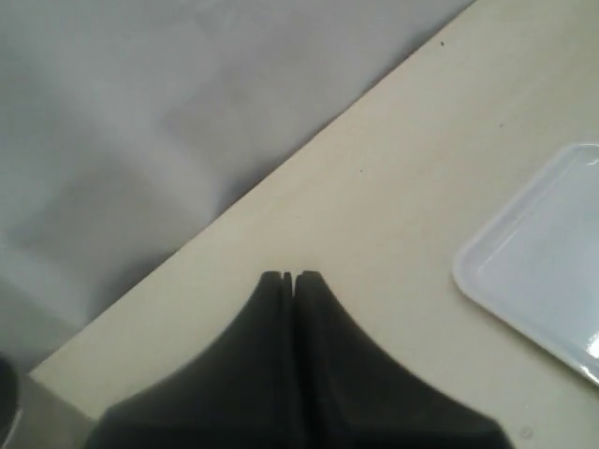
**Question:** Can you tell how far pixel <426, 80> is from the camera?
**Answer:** Its depth is about 0.537 metres.

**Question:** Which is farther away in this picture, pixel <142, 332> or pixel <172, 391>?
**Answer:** Looks like pixel <142, 332>.

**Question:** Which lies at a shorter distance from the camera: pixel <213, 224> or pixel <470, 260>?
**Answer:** Pixel <470, 260> is in front.

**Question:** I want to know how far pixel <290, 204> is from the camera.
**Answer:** 0.478 metres or so.

